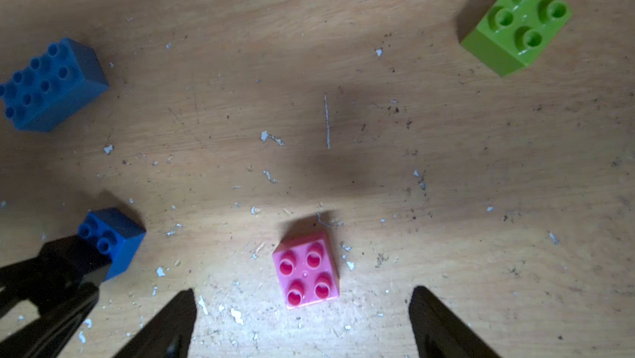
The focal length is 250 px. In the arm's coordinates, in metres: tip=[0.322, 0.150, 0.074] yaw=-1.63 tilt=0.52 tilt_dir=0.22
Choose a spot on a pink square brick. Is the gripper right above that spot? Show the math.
Pink square brick: at (305, 264)
Going straight down, the gripper lands at: (308, 260)
Error right in the image ≈ -0.003 m
Error up in the image ≈ -0.003 m
Image right, in the arm's axes = (cos(yaw), sin(yaw)) = (cos(-1.63), sin(-1.63)) = (-0.059, -0.998)
Image up, in the arm's axes = (-sin(yaw), cos(yaw)) = (0.998, -0.059)
Move = error right × image right + error up × image up = -0.003 × (-0.059, -0.998) + (-0.003) × (0.998, -0.059) = (-0.003, 0.003) m
Target = tip + move = (0.322, 0.150) + (-0.003, 0.003) = (0.319, 0.153) m
Distance to move = √((-0.003)² + 0.003²) = 0.004 m
Lined up (within 0.02 m)? 0.004 < 0.02, so yes
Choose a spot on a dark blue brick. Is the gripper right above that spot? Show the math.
Dark blue brick: at (62, 79)
Going straight down, the gripper lands at: (308, 260)
Error right in the image ≈ -0.161 m
Error up in the image ≈ 0.099 m
Image right, in the arm's axes = (cos(yaw), sin(yaw)) = (cos(-1.63), sin(-1.63)) = (-0.059, -0.998)
Image up, in the arm's axes = (-sin(yaw), cos(yaw)) = (0.998, -0.059)
Move = error right × image right + error up × image up = -0.161 × (-0.059, -0.998) + 0.099 × (0.998, -0.059) = (0.108, 0.155) m
Target = tip + move = (0.322, 0.150) + (0.108, 0.155) = (0.430, 0.305) m
Distance to move = √(0.108² + 0.155²) = 0.189 m
Lined up (within 0.02 m)? 0.189 ≥ 0.02, so no
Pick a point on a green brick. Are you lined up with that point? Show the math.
Green brick: at (525, 18)
Going straight down, the gripper lands at: (308, 260)
Error right in the image ≈ 0.108 m
Error up in the image ≈ 0.119 m
Image right, in the arm's axes = (cos(yaw), sin(yaw)) = (cos(-1.63), sin(-1.63)) = (-0.059, -0.998)
Image up, in the arm's axes = (-sin(yaw), cos(yaw)) = (0.998, -0.059)
Move = error right × image right + error up × image up = 0.108 × (-0.059, -0.998) + 0.119 × (0.998, -0.059) = (0.112, -0.115) m
Target = tip + move = (0.322, 0.150) + (0.112, -0.115) = (0.434, 0.035) m
Distance to move = √(0.112² + (-0.115)²) = 0.161 m
Lined up (within 0.02 m)? 0.161 ≥ 0.02, so no
